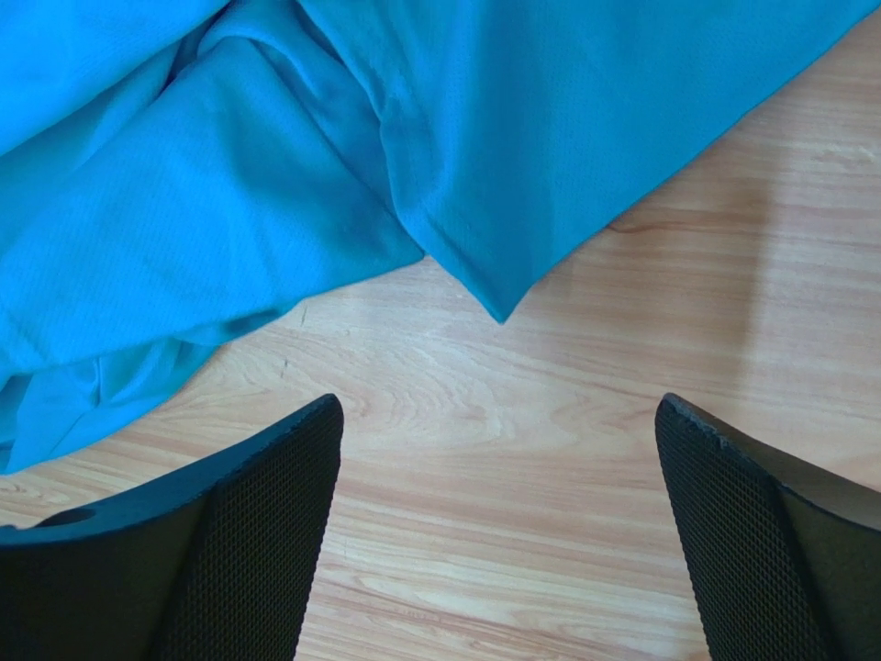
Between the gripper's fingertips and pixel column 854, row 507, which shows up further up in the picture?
The gripper's fingertips
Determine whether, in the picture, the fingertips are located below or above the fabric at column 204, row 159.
Below
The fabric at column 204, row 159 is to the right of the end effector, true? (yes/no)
No
